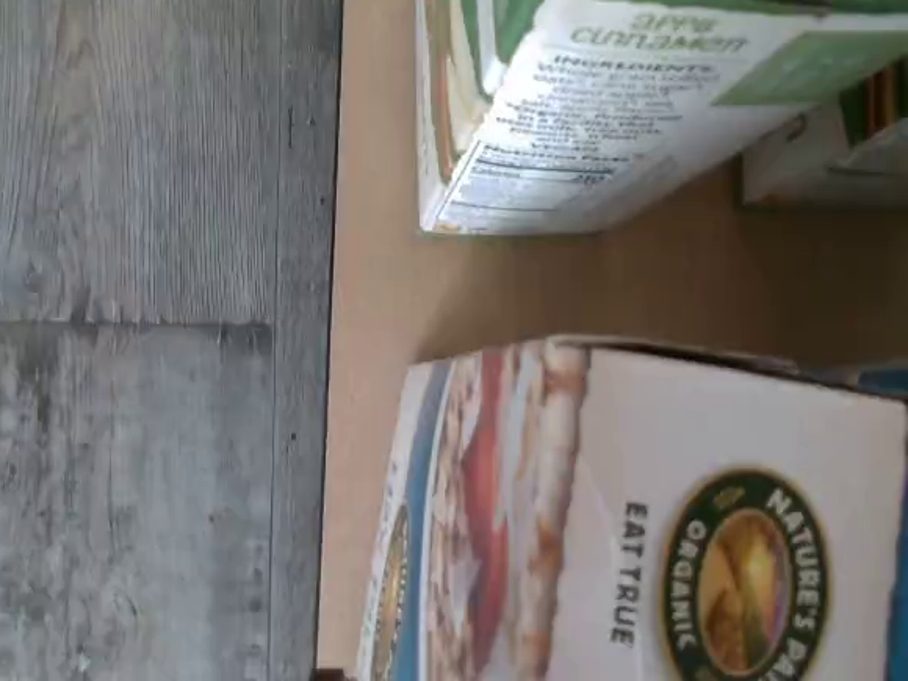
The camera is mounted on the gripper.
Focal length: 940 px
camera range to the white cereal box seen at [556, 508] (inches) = 4.6
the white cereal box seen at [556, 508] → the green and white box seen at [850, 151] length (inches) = 7.2
